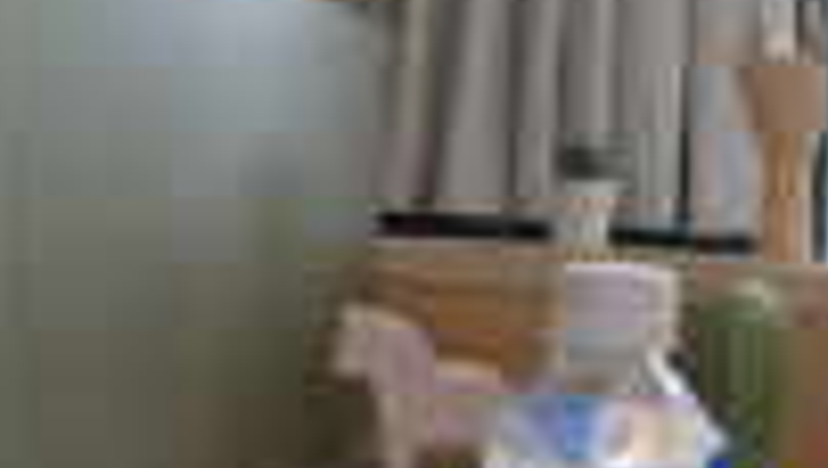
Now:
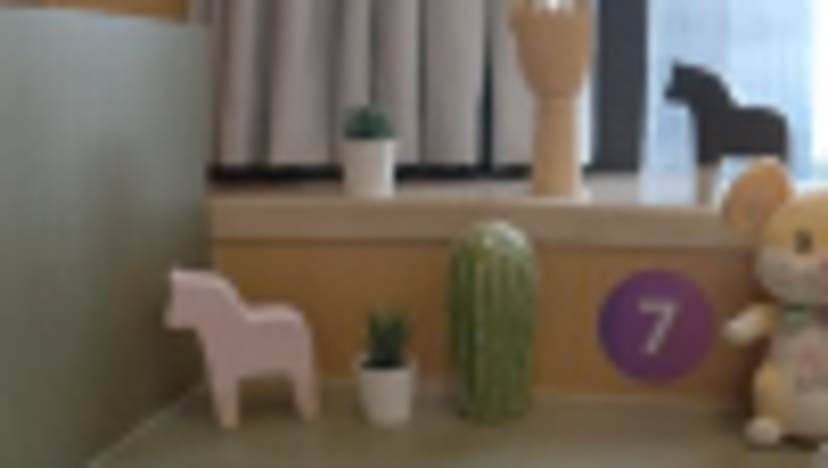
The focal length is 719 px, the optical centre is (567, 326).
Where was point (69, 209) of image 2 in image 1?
[222, 207]
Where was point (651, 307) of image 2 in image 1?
out of view
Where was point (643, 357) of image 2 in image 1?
out of view
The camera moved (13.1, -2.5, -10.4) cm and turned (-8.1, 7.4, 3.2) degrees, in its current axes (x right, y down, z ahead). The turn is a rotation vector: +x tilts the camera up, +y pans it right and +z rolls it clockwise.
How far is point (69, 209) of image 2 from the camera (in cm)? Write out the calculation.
Same point in image 1: (222, 207)
Lens distortion: too large to triangulate
Depth ≈ 49.5 cm
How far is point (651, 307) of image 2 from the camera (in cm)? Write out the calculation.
Same point in image 1: out of view, so can't triangulate
Depth ≈ 71.9 cm
